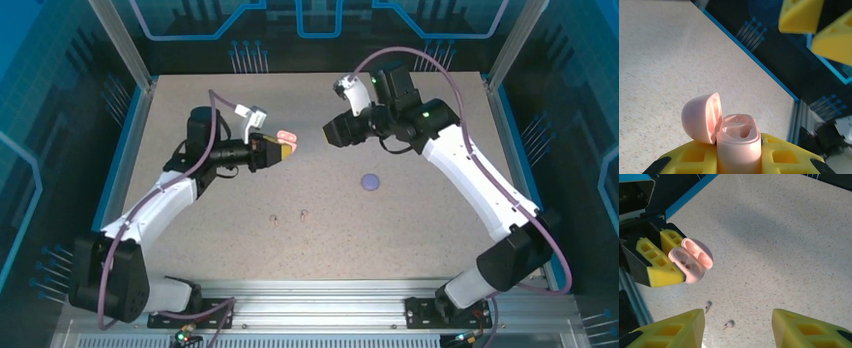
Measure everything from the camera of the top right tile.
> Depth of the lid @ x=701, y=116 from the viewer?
Its depth is about 6.5 cm.
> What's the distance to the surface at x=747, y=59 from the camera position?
Its depth is about 70.3 cm.
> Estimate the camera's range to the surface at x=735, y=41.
Its depth is about 77.2 cm.
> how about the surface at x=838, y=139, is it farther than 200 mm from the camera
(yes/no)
Yes.
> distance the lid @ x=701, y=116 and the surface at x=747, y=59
approx 65.8 cm
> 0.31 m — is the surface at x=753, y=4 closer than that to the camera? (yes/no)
No.
